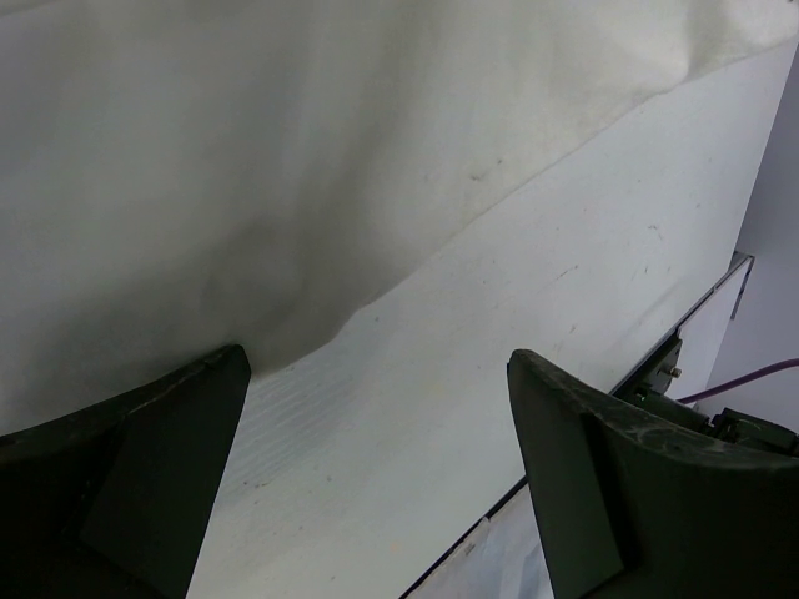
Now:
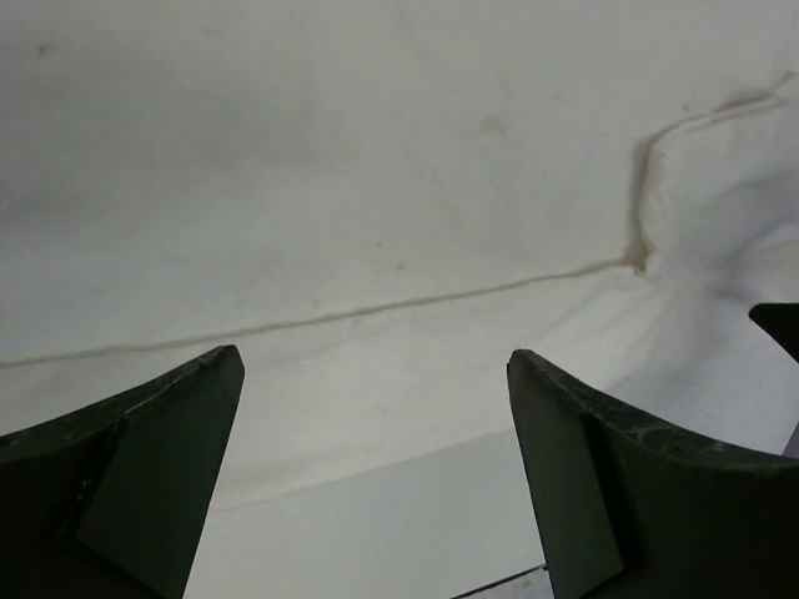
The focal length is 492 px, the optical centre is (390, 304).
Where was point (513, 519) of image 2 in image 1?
[413, 501]
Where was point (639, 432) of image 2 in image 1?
on the gripper
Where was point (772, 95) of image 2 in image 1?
out of view
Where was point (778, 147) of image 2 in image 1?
out of view
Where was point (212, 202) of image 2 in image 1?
out of view
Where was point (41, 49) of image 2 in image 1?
out of view
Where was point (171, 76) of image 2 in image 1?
out of view
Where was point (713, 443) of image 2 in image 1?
on the gripper
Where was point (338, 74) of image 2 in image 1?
out of view
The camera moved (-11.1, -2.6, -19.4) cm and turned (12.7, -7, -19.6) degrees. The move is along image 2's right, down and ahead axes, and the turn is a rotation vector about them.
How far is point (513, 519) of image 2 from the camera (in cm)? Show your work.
Match in image 1: (413, 501)
Lens distortion: small
With the camera's turn undone = (413, 501) rotated by (-12.7, 7, 19.6) degrees = (383, 648)
Disparity in x = 383 − 513 = -130 px
Pixels from centre = 383 − 390 = -7 px
Depth = (focal length × move right − pixels from centre × move ahead) ÷ disparity = (492 × (-11.1) − (-7) × (-19.4)) ÷ (-130) = (-5461.2 − 135.8) ÷ (-130) = -5597 ÷ (-130) = 43.1 cm
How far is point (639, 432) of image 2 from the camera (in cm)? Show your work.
Match in image 1: it moves with the camera, so can't triangulate
Depth ≈ 8.2 cm
